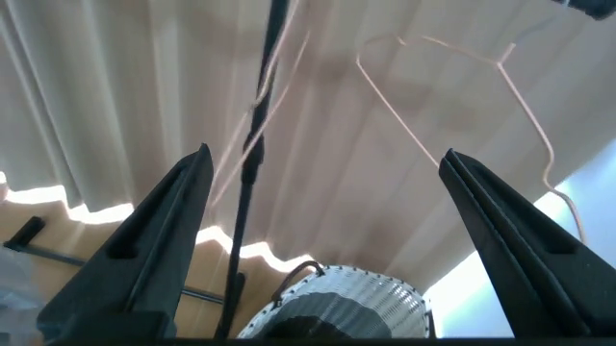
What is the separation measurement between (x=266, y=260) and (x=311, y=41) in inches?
32.25

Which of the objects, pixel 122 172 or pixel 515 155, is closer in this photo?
pixel 515 155

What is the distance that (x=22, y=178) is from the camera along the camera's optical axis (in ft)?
3.590

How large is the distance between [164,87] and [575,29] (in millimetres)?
871

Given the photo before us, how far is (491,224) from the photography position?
0.130m

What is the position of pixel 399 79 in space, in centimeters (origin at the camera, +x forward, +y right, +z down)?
(68.7, 20.5, -21.1)

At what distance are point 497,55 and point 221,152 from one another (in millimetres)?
717

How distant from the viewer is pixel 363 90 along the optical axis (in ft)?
2.361

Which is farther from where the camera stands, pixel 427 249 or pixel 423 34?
pixel 427 249

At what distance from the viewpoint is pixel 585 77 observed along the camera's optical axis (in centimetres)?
63.1

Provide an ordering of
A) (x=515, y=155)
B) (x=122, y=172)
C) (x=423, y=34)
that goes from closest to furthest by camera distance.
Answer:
(x=423, y=34), (x=515, y=155), (x=122, y=172)

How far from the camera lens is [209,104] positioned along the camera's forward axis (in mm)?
793

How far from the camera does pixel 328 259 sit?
123.1 centimetres

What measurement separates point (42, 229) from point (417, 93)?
1284 mm

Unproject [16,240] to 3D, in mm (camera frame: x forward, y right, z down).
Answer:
(1008, -956, 217)

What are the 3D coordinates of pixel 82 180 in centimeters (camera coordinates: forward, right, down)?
(104.4, -76.3, 1.8)

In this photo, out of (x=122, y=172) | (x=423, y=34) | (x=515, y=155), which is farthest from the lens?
(x=122, y=172)

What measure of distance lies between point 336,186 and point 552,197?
59.2 centimetres

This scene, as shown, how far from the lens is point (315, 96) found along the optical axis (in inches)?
29.13

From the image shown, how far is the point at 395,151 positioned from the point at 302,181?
28.6cm

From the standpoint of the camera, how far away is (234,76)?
0.726m

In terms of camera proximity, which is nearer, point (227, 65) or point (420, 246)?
point (227, 65)

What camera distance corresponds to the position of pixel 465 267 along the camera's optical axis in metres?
1.076
